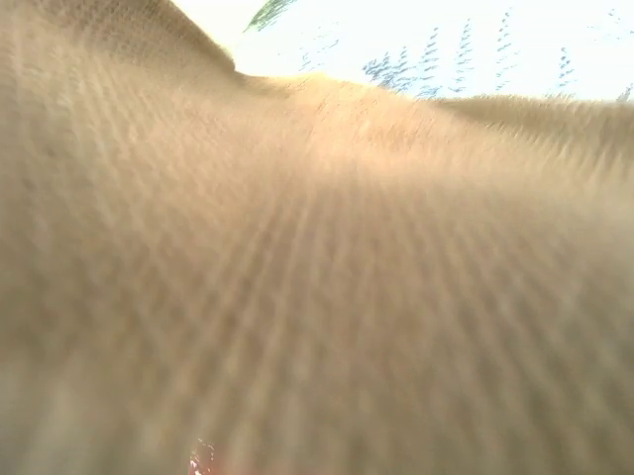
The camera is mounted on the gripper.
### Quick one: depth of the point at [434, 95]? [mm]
Estimated at 225 millimetres.

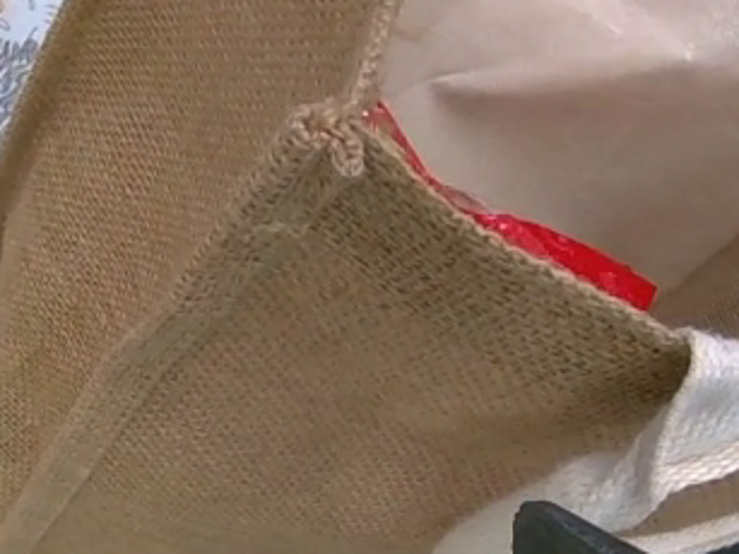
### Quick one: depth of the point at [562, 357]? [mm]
Estimated at 159 millimetres.

